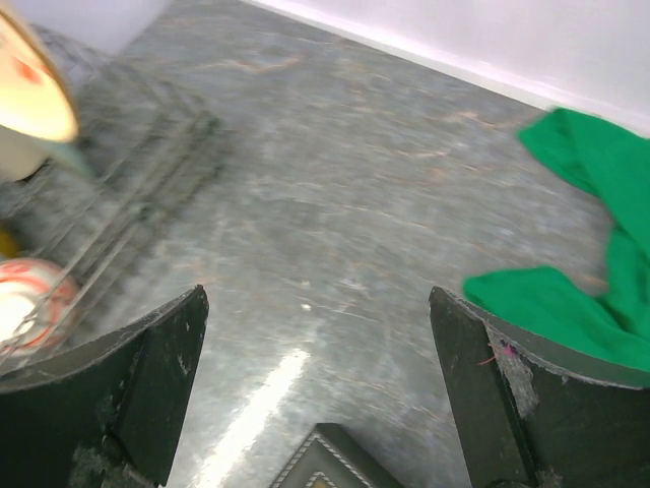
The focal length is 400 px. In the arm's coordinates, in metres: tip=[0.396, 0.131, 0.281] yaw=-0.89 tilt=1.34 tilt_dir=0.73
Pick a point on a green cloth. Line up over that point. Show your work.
Green cloth: pixel (601, 158)
Spot straight below the gripper: (380, 389)
Error right in the image ~ 0.240 m
Error up in the image ~ 0.206 m
Image right, in the arm's axes = (cos(yaw), sin(yaw)) = (cos(-0.89), sin(-0.89)) = (0.629, -0.777)
Image up, in the arm's axes = (-sin(yaw), cos(yaw)) = (0.777, 0.629)
Move = error right * image right + error up * image up = 0.240 * (0.629, -0.777) + 0.206 * (0.777, 0.629) = (0.311, -0.057) m
Target = tip + move = (0.396, 0.131) + (0.311, -0.057) = (0.707, 0.074) m
Length of the move = sqrt(0.311**2 + (-0.057)**2) = 0.316 m
Already lined up (within 0.02 m)? 0.316 >= 0.02, so no
